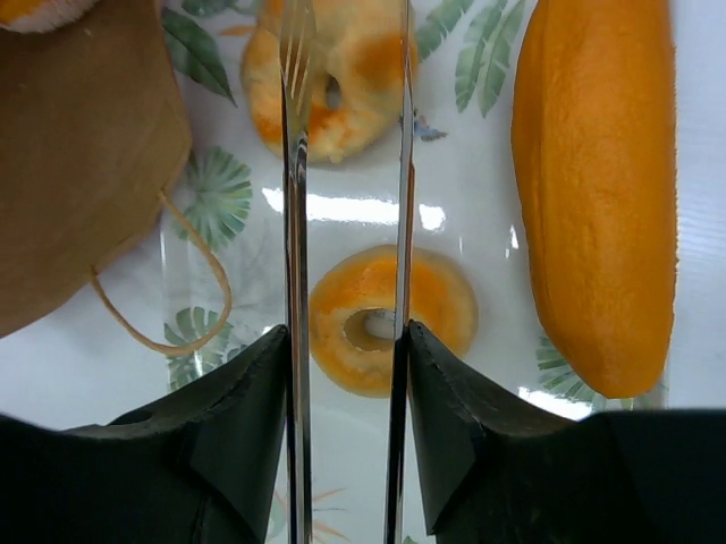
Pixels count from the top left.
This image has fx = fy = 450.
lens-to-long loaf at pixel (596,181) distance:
192 mm
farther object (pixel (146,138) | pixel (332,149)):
Pixel (146,138)
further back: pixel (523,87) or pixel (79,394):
Pixel (79,394)
